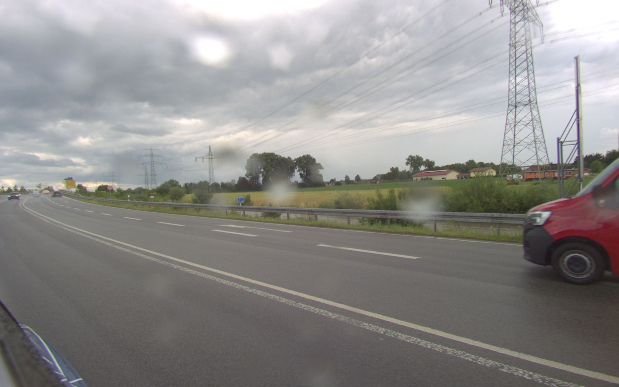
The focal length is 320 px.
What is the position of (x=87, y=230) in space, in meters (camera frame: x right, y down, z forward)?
(-9.49, 1.62, 14.02)

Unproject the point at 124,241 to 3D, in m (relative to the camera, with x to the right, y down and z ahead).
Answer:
(-5.83, 1.54, 10.41)

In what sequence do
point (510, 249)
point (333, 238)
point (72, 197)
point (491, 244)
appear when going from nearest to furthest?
1. point (510, 249)
2. point (491, 244)
3. point (333, 238)
4. point (72, 197)

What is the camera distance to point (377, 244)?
9.24m

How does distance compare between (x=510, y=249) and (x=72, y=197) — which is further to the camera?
(x=72, y=197)

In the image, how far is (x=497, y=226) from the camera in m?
10.4

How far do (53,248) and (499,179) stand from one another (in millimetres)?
30150

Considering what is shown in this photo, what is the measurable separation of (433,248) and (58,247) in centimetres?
1053

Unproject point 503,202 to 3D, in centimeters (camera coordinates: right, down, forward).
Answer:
(1595, 75, 2584)

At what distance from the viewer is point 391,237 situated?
1076cm

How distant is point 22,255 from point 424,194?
122 feet

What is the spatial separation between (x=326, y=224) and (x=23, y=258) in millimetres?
10244

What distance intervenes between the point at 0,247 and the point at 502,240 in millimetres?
14923

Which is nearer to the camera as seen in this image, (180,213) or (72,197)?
(180,213)

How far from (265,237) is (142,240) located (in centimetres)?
412

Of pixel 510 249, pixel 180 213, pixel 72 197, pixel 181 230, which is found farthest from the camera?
pixel 72 197

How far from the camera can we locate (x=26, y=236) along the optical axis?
1198cm

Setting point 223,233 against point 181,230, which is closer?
point 223,233

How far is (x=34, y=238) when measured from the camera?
11391mm

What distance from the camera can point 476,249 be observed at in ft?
27.3

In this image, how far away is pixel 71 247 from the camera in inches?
374

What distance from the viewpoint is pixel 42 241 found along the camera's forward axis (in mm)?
10598

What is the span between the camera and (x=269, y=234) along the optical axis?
11.9 meters
